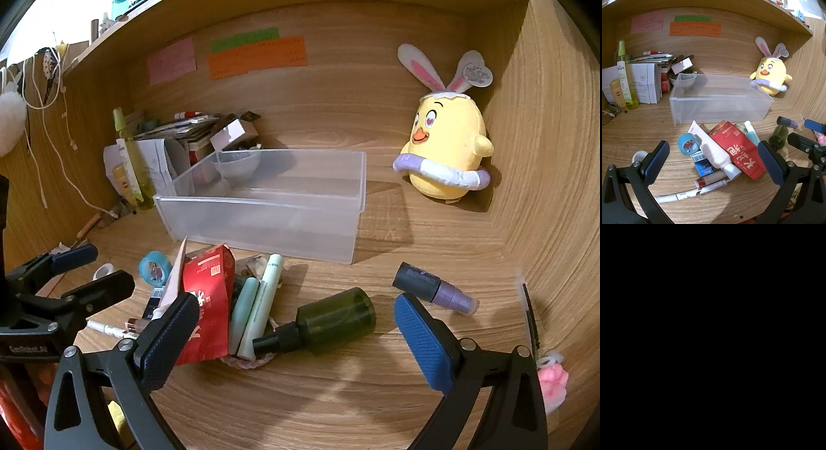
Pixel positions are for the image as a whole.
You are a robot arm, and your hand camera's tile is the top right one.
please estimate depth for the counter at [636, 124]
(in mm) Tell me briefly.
I'd estimate 228 mm.
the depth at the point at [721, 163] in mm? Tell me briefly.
Its depth is about 156 mm.
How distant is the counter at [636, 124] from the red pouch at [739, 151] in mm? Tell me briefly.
roughly 263 mm
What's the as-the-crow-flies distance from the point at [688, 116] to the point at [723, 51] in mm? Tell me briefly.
That's roughly 338 mm.
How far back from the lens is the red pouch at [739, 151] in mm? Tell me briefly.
It's 183 mm away.
